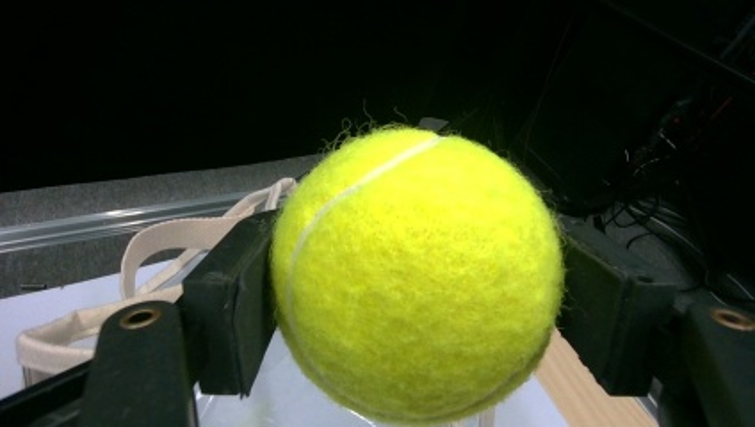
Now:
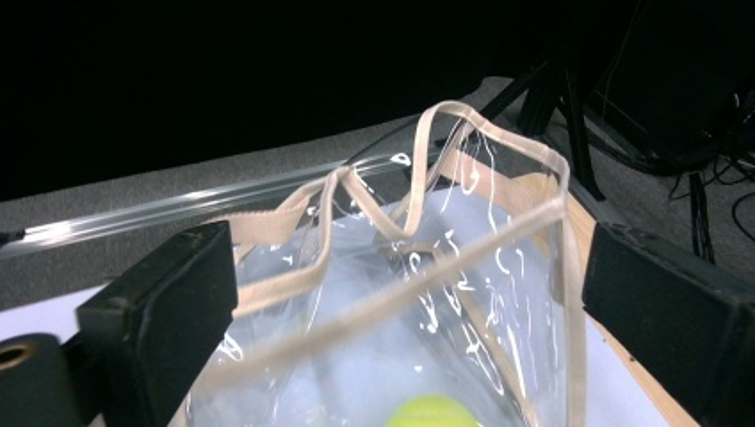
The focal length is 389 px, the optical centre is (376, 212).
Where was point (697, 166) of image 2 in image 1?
[599, 209]
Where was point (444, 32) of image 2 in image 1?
[386, 73]
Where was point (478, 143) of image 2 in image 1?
moved
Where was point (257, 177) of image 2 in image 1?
[192, 197]
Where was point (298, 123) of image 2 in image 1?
[239, 146]
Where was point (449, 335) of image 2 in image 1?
hidden
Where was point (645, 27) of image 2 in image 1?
[557, 88]
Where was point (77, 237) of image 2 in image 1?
out of view
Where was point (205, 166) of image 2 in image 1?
[135, 183]
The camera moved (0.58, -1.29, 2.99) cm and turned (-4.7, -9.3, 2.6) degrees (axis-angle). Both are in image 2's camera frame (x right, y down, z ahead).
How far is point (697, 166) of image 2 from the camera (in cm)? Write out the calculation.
Match in image 1: (599, 209)
Lens distortion: small
With the camera's turn undone = (599, 209) rotated by (4.7, 9.3, -2.6) degrees = (693, 162)
Disparity in x = 693 - 697 = -4 px, too small to triangulate
Depth by eye ≈ 134.0 cm
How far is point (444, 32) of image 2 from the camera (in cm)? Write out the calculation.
Match in image 1: (386, 73)
Lens distortion: small
With the camera's turn undone = (386, 73) rotated by (4.7, 9.3, -2.6) degrees = (444, 31)
Disparity in y = 31 - 32 = -1 px, too small to triangulate
Depth by eye ≈ 108.6 cm
